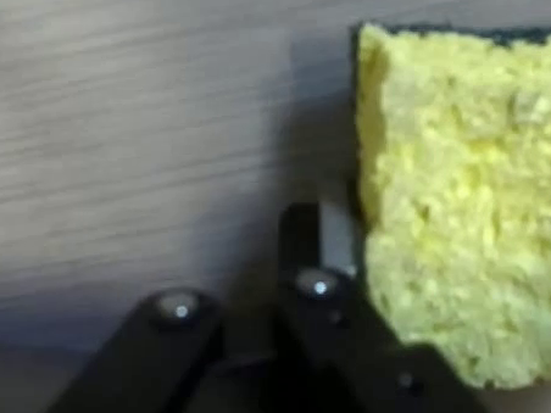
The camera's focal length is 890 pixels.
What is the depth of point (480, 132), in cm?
14.1
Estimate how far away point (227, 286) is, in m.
0.180
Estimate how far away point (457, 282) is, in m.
0.147
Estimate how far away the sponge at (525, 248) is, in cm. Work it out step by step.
True size: about 6.0 cm
Opposite edges: (521, 32), (528, 384)
Apparent size = sqrt((528 - 521)^2 + (384 - 32)^2) = 352 px
Depth = focal length * true size / apparent size = 890 * 6.0 / 352 = 15.2 cm
